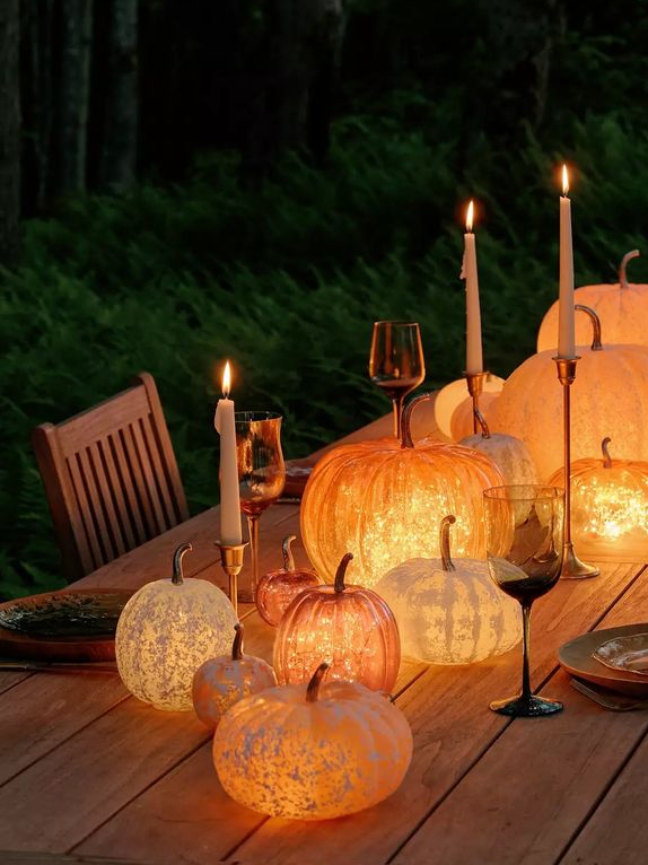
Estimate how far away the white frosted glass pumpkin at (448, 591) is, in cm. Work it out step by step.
Edges: (409, 559), (484, 662)
Actual span ≈ 17.2 cm
Span in the image = √((484 − 409)² + (662 − 559)²) = 127 px
Focal length ≈ 2940 px
Depth = focal length × actual span ÷ span in the image = 2940 × 17.2 ÷ 127 = 398.2 cm
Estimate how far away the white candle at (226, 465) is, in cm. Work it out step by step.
Edges: (224, 362), (234, 547)
Actual span ≈ 23.7 cm
Span in the image = √((234 − 224)² + (547 − 362)²) = 185 px
Depth = focal length × actual span ÷ span in the image = 2940 × 23.7 ÷ 185 = 376.6 cm
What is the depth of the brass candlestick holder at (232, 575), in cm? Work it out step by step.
Edges: (242, 543), (234, 610)
Actual span ≈ 8.8 cm
Span in the image = √((242 − 234)² + (610 − 543)²) = 67 px
Depth = focal length × actual span ÷ span in the image = 2940 × 8.8 ÷ 67 = 386.1 cm
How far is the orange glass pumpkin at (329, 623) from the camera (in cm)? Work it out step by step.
Edges: (349, 553), (349, 682)
Actual span ≈ 16.2 cm
Span in the image = 682 − 553 = 129 px
Depth = focal length × actual span ÷ span in the image = 2940 × 16.2 ÷ 129 = 369.2 cm
